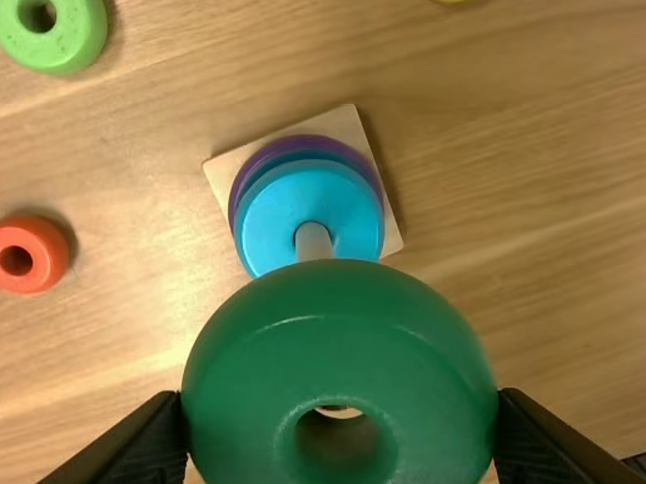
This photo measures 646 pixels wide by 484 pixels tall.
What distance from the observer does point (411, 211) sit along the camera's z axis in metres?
0.284

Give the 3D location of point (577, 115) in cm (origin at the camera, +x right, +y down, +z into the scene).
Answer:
(14.4, -7.2, 27.3)

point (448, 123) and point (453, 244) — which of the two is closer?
point (448, 123)

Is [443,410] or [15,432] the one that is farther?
[15,432]

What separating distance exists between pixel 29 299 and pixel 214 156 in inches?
5.52

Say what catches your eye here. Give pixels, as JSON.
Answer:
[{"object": "orange ring", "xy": [45, 254]}, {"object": "light green ring", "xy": [69, 40]}]

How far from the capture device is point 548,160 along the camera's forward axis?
0.280m

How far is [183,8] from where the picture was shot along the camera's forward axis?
0.246m

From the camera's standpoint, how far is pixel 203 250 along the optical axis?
285 mm

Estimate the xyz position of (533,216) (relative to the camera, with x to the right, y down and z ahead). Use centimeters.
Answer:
(12.6, -1.5, 28.9)

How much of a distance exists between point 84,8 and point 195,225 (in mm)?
119

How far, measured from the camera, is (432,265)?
0.968 feet

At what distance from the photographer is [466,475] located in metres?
0.090

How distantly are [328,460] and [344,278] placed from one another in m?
0.038

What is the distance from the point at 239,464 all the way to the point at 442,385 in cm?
4.0

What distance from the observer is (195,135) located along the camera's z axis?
265 millimetres

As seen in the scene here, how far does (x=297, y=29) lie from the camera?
0.827 ft

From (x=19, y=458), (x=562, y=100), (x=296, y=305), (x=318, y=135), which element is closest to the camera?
(x=296, y=305)
